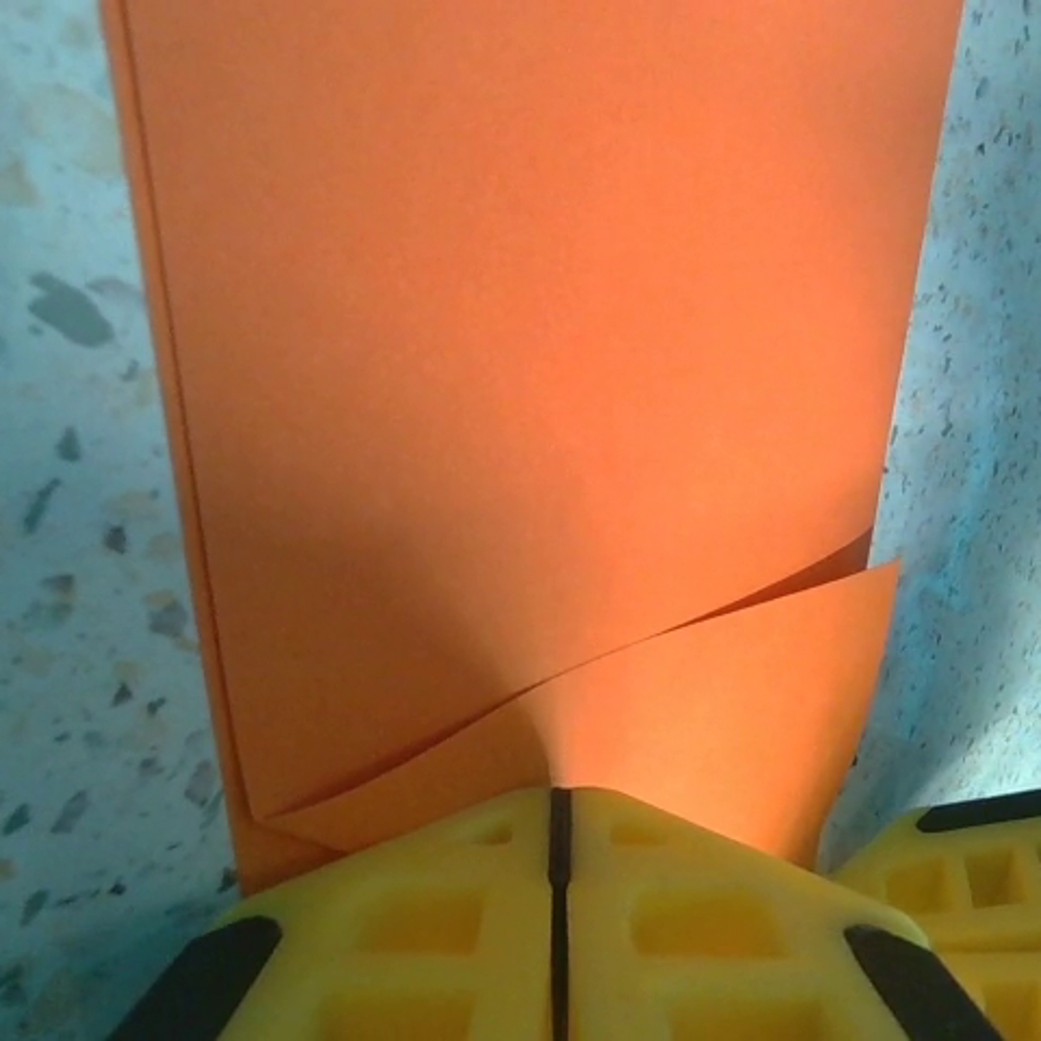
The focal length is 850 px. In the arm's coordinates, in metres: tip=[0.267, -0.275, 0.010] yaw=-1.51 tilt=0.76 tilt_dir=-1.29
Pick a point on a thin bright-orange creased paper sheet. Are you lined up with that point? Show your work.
Thin bright-orange creased paper sheet: at (532, 287)
Spot straight below the gripper: (548, 821)
Offset right in the image: about -0.002 m
Offset up in the image: about 0.058 m
Image right, in the arm's axes = (cos(yaw), sin(yaw)) = (cos(-1.51), sin(-1.51)) = (0.061, -0.998)
Image up, in the arm's axes = (-sin(yaw), cos(yaw)) = (0.998, 0.061)
Move = offset right * image right + offset up * image up = -0.002 * (0.061, -0.998) + 0.058 * (0.998, 0.061) = (0.058, 0.006) m
Target = tip + move = (0.267, -0.275) + (0.058, 0.006) = (0.325, -0.269) m
Length of the move = sqrt(0.058^2 + 0.006^2) = 0.058 m
Lined up (within 0.02 m)? 0.058 >= 0.02, so no
